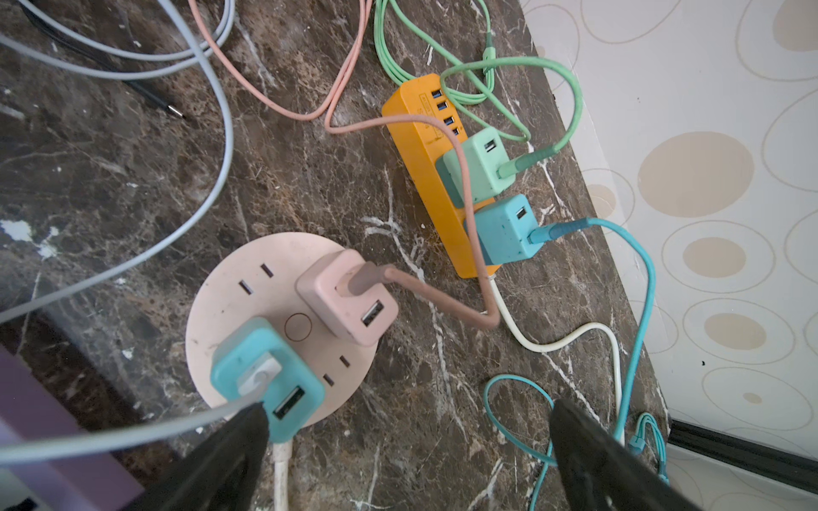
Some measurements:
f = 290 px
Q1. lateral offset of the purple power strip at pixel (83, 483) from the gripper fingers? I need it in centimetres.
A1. left 12.8 centimetres

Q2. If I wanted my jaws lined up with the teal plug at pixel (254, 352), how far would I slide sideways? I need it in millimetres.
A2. left 57 millimetres

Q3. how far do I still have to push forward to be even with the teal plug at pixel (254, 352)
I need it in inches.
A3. about 0.8 inches

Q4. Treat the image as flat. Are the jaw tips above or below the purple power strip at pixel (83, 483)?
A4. above

